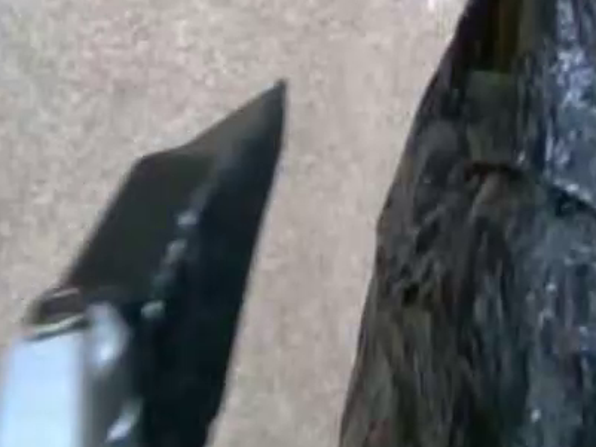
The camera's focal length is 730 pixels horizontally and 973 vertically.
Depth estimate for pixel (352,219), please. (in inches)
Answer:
Approx. 13.5 in
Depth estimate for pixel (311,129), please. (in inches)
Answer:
Approx. 13.8 in
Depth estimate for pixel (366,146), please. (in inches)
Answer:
Approx. 13.7 in
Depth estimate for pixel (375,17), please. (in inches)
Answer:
Approx. 14.1 in
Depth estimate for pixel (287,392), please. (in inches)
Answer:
Approx. 13.0 in
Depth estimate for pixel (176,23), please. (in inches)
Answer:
Approx. 14.1 in
